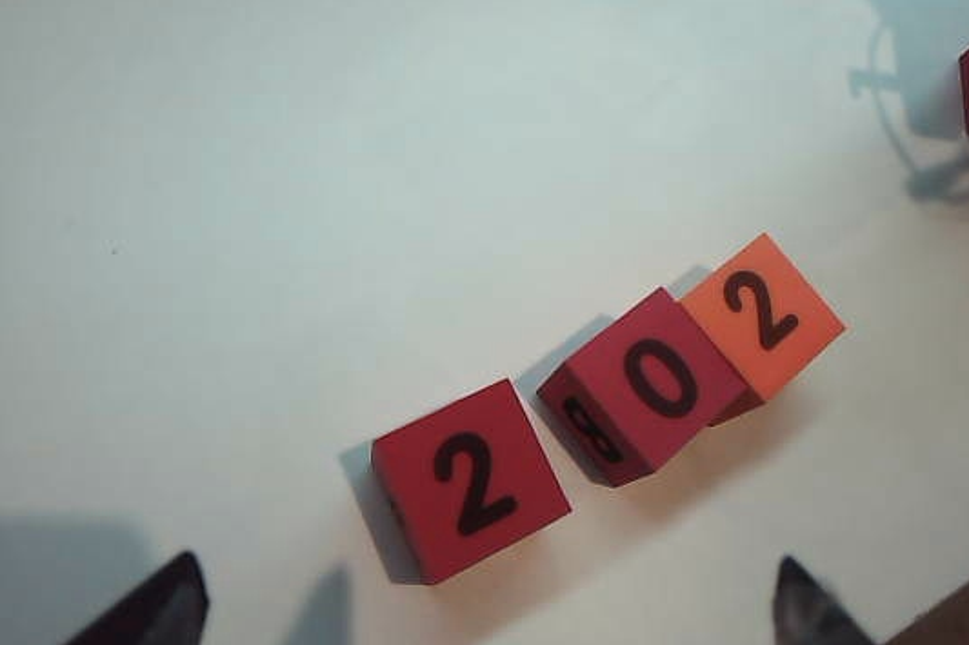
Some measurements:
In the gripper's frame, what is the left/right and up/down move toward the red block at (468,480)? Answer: left 2.5 cm; down 11.8 cm
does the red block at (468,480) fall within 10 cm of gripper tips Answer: no
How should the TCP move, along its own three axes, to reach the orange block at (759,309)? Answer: right 8.1 cm; down 9.2 cm; forward 20.2 cm
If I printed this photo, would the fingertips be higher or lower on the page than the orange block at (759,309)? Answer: lower
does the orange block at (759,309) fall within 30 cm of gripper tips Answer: yes
